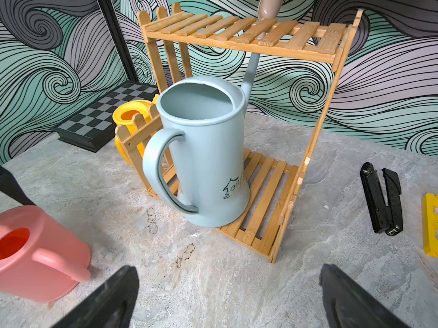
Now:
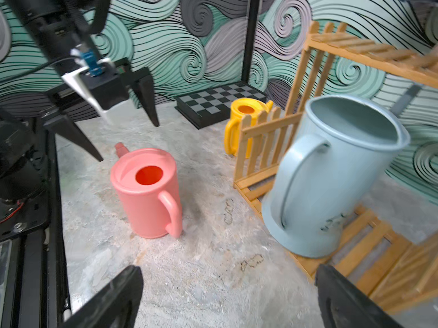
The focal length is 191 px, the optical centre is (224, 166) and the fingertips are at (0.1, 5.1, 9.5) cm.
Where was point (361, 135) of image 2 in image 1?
[208, 113]
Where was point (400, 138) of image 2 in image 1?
[234, 104]
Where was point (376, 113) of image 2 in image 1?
[214, 87]
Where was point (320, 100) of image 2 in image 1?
[167, 92]
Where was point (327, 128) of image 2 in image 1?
[174, 119]
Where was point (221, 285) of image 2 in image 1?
[162, 293]
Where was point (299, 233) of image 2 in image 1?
[210, 210]
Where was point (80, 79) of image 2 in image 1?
out of view
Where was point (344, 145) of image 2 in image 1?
[194, 129]
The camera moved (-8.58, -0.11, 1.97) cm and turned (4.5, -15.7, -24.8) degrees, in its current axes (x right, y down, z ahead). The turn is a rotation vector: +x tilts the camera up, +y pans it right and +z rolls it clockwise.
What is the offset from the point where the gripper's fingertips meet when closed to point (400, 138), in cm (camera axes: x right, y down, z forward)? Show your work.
In image 1: (234, 104)
Lens distortion: small
Without the rotation = (234, 104) rotated by (-4.5, 15.7, 24.8) degrees = (310, 138)
Disparity in x = 310 - 400 = -90 px
Pixels from centre = 310 - 224 = 86 px
Depth = (focal length · move right - pixels from centre · move ahead) / disparity = (191 · (-8.58) - 86 · 1.97) / (-90) = (-1638.78 - 169.42) / (-90) = -1808.2 / (-90) = 20.1 cm
Right of the camera ≈ 18.5 cm
Down from the camera ≈ -2.7 cm
Offset = (right, down, depth) - fingertips = (18.5, -2.7, 20.1) - (0.1, 5.1, 9.5) = (18.4, -7.8, 10.6) cm
Between the fingers? no
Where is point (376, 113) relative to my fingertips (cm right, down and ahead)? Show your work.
In image 1: (214, 87)
Lens distortion: small
Without the rotation = (214, 87) rotated by (-4.5, 15.7, 24.8) degrees = (297, 115)
Disparity in x = 297 - 376 = -79 px
Pixels from centre = 297 - 224 = 73 px
Depth = (focal length · move right - pixels from centre · move ahead) / disparity = (191 · (-8.58) - 73 · 1.97) / (-79) = (-1638.78 - 143.81) / (-79) = -1782.59 / (-79) = 22.6 cm
Right of the camera ≈ 17.9 cm
Down from the camera ≈ -5.8 cm
Offset = (right, down, depth) - fingertips = (17.9, -5.8, 22.6) - (0.1, 5.1, 9.5) = (17.8, -10.9, 13.1) cm
Between the fingers? no
